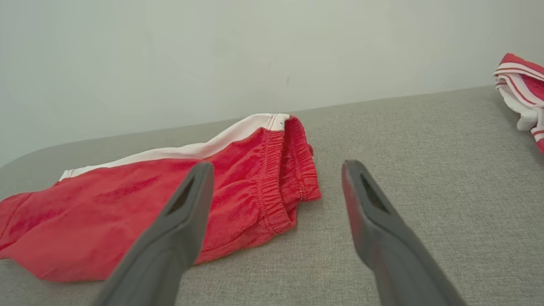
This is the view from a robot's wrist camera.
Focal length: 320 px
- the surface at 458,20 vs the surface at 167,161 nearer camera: the surface at 167,161
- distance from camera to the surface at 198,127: 51.8 centimeters
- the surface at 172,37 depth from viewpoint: 66.8 centimeters
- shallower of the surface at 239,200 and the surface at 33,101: the surface at 239,200
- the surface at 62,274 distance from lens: 26.8 centimeters
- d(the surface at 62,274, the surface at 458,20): 66.8 centimeters
